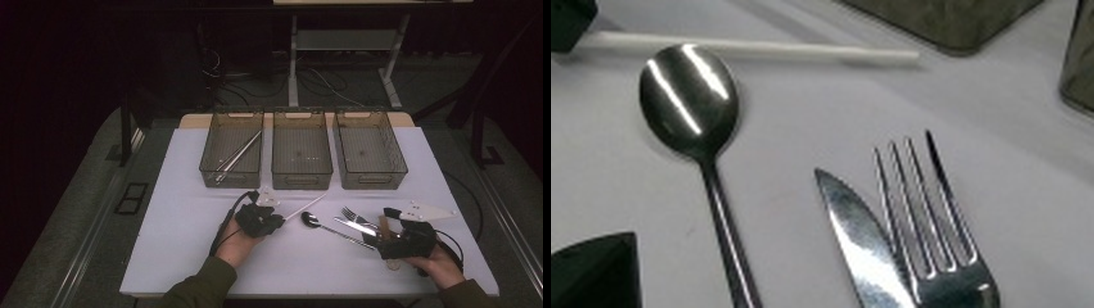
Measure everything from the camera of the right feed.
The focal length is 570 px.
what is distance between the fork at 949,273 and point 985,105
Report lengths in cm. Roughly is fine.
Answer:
8 cm
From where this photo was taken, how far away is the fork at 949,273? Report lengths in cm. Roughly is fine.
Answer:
Roughly 16 cm.
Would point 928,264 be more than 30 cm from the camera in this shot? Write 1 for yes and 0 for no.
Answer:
0
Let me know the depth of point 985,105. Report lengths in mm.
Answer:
About 211 mm from the camera.
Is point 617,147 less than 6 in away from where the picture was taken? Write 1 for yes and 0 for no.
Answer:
0
